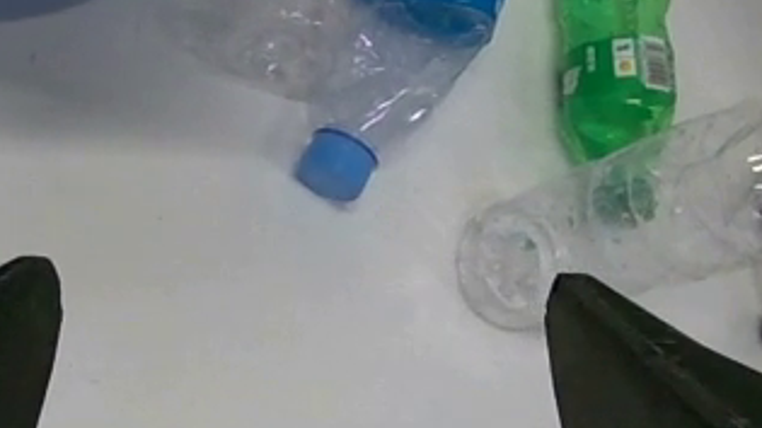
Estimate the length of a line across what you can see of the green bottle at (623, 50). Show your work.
Real span ≈ 5.9 cm
Endpoints: (561, 54), (672, 48)
Span in pixels = √((672 - 561)² + (54 - 48)²) = 111 px
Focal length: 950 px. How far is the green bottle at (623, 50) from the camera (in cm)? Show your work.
Distance = focal length · real span / span in pixels = 950 · 5.9 / 111 = 50.5 cm
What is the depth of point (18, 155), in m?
0.381
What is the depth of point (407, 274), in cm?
45.8
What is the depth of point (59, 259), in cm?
37.7
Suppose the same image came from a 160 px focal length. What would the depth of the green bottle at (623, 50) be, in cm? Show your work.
Distance = focal length · real span / span in pixels = 160 · 5.9 / 111 = 8.5 cm
